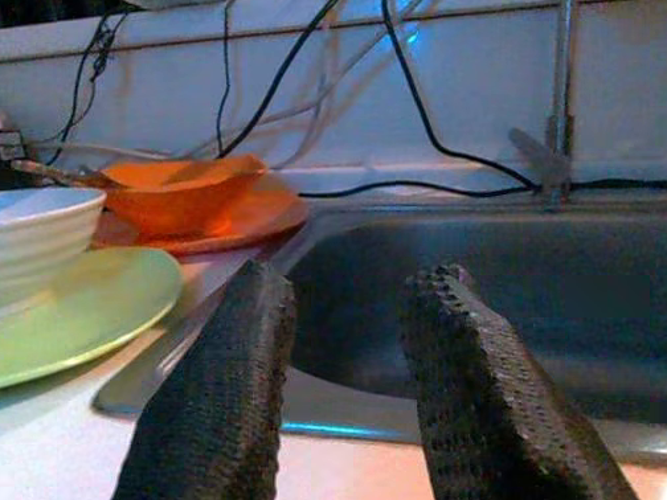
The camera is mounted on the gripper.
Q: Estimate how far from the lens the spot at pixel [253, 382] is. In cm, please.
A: Looks like 6.7 centimetres.
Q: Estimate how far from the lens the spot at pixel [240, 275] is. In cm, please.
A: Looks like 9.3 centimetres.
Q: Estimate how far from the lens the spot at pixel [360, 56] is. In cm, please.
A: Looks like 59.1 centimetres.
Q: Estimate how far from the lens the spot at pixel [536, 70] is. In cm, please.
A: Looks like 55.8 centimetres.
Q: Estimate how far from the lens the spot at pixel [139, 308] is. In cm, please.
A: Looks like 31.3 centimetres.
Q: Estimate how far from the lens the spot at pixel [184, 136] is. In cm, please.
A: Looks like 66.2 centimetres.
